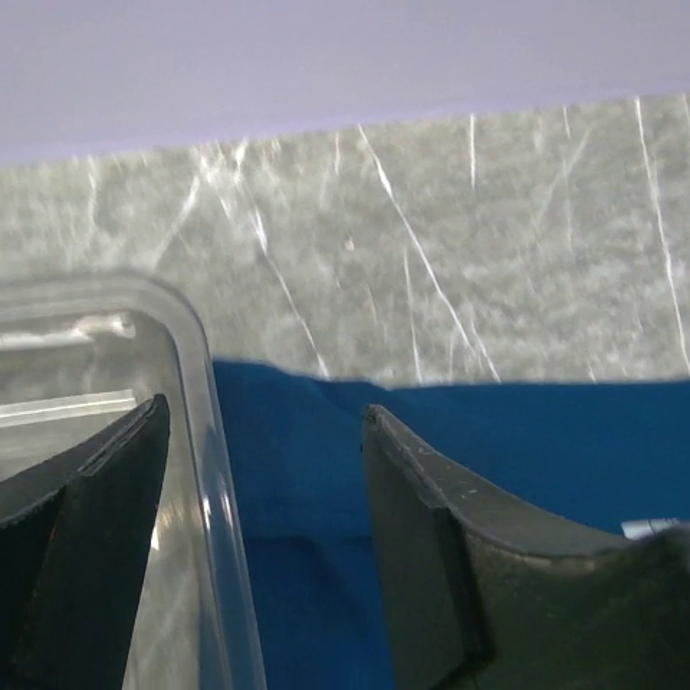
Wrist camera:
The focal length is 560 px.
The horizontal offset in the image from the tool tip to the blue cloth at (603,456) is 7.9 in to the right.
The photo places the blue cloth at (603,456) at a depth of 13.7 in.
